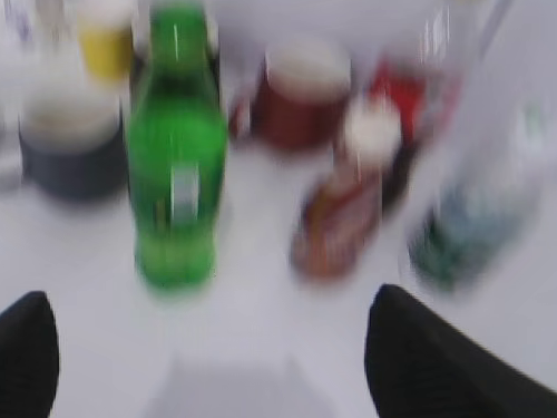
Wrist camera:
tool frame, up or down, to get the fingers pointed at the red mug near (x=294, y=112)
down
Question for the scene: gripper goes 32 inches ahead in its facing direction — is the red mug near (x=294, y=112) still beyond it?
no
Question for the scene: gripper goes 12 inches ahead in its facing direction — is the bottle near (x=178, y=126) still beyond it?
no
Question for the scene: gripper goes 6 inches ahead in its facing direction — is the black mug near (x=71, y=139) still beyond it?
yes
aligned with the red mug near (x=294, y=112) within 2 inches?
no
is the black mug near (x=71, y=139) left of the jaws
yes
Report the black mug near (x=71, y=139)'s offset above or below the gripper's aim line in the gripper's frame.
down: 1.6 inches
